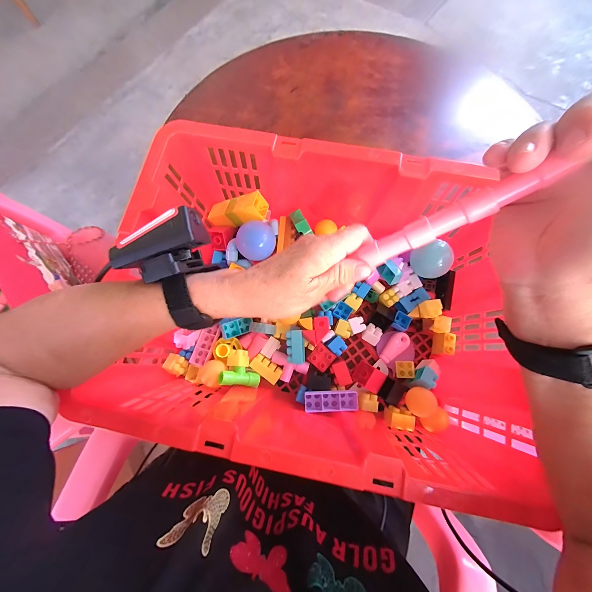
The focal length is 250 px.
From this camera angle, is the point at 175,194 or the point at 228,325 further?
the point at 228,325

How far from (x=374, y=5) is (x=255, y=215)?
1.754 meters

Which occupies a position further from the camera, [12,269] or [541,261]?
[12,269]

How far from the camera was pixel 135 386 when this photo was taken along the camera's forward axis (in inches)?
12.11

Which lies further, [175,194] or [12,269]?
[12,269]

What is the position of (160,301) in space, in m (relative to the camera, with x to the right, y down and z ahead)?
(-0.106, 0.005, 0.197)

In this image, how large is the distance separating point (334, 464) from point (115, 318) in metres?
0.221

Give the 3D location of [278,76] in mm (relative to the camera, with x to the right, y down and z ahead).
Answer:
(-39, -481, 552)

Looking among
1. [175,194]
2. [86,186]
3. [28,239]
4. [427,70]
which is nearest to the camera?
[175,194]

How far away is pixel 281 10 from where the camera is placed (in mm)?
1261

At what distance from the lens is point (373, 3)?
131.7 cm

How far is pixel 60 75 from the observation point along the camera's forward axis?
1.195 meters

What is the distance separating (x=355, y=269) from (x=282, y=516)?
0.816ft

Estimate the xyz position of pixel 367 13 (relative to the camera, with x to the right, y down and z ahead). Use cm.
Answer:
(36.9, -146.4, 130.5)

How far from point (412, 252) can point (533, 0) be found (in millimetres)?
2128

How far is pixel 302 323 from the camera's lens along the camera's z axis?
37.0cm

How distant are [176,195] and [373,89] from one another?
501 millimetres

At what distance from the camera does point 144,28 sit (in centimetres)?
130.2

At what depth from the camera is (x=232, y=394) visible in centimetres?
34.1

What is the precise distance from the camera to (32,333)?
17.9cm

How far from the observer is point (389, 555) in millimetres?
219

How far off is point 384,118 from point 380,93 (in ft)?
0.215

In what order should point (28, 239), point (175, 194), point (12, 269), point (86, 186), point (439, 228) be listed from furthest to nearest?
point (86, 186) → point (28, 239) → point (12, 269) → point (175, 194) → point (439, 228)
